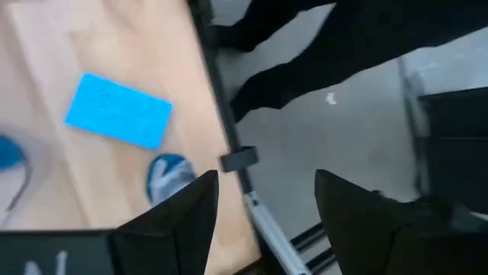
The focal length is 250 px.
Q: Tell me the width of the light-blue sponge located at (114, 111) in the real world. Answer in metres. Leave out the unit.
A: 0.062
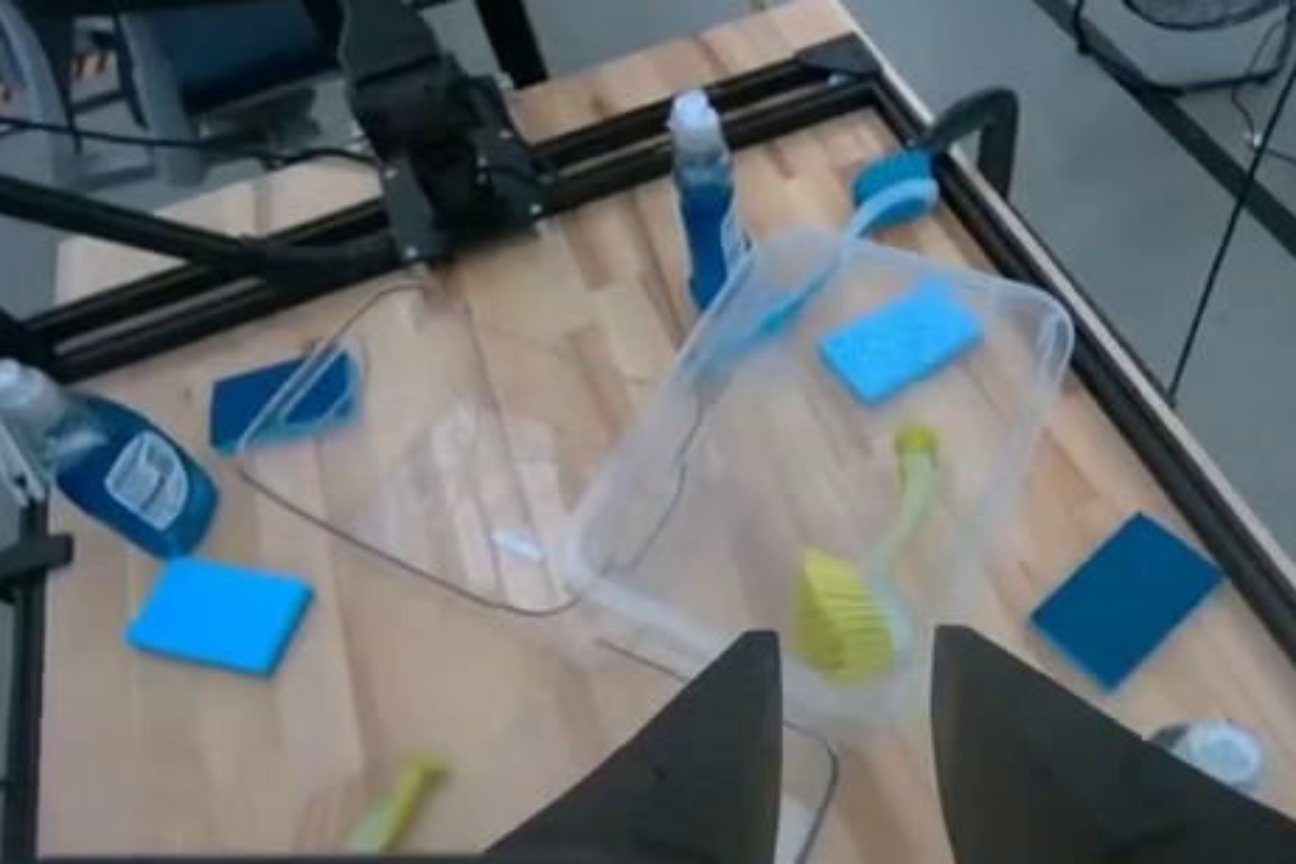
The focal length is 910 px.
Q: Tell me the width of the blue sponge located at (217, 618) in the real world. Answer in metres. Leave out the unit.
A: 0.066
